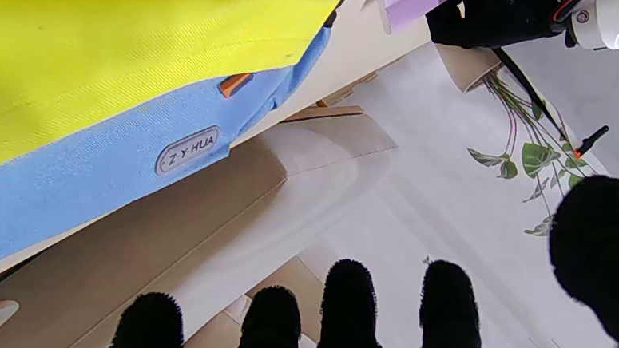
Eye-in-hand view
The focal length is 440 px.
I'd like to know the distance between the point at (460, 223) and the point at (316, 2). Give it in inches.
24.0
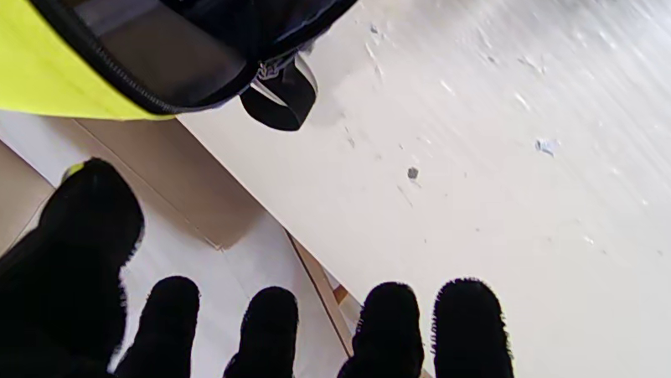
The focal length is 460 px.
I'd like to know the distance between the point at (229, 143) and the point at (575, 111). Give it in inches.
14.4
